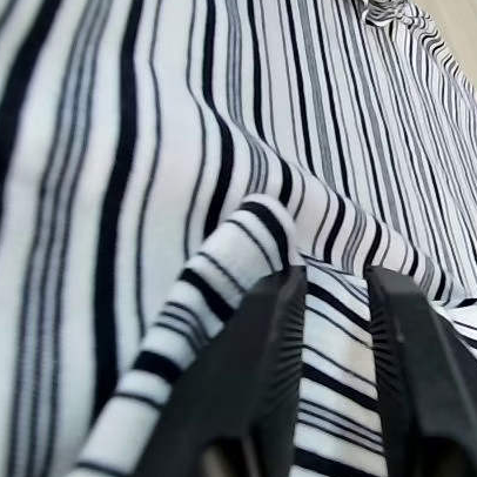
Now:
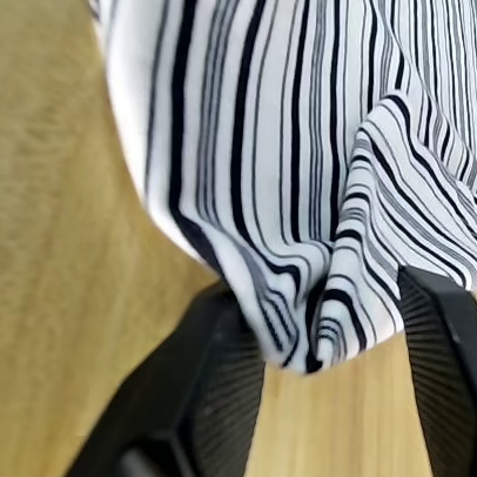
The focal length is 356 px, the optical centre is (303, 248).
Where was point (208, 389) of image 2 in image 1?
on the gripper
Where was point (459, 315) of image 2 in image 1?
on the gripper
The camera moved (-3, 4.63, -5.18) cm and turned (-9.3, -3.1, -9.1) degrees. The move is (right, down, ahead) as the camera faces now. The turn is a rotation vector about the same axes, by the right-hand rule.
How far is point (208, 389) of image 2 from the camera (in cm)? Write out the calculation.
Match in image 1: it moves with the camera, so can't triangulate
Depth ≈ 6.1 cm
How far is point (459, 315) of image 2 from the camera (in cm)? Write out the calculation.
Match in image 1: it moves with the camera, so can't triangulate
Depth ≈ 7.0 cm
